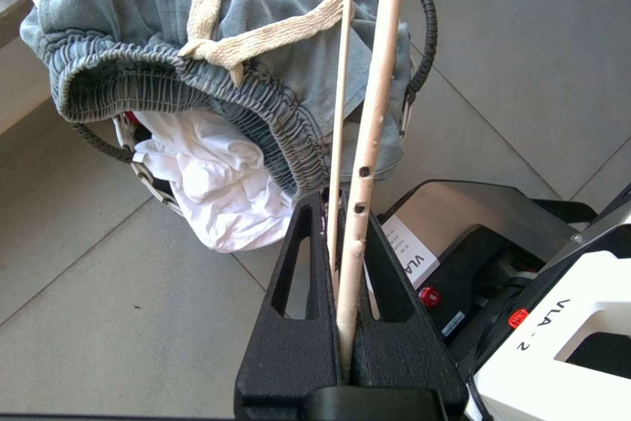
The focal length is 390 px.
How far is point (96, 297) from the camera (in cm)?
76.5
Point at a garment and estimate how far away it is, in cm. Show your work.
Position in the image: (198, 154)
Endpoints: (177, 201), (249, 141)
Apparent size = √((249 − 177)² + (201 − 141)²) = 94 px
Physical size ≈ 10.8 cm
Distance from the camera = focal length × physical size ÷ apparent size = 390 × 10.8 ÷ 94 = 44.8 cm
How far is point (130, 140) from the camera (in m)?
0.472
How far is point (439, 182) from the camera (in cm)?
57.2
